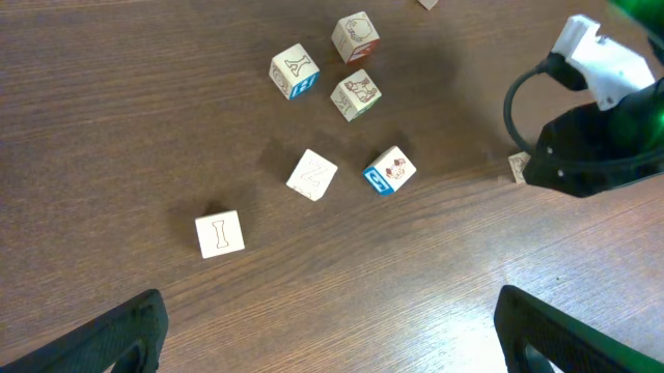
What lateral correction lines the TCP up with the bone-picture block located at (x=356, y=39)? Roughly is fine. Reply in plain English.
22 mm right, more or less.
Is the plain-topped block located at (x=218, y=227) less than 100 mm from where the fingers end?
No
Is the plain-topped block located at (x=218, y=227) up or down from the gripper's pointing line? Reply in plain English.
The gripper should go down.
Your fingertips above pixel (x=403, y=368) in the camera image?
Yes.
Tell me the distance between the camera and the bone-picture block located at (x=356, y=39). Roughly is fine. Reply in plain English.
Close to 309 mm.
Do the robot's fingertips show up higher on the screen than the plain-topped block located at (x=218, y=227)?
No.
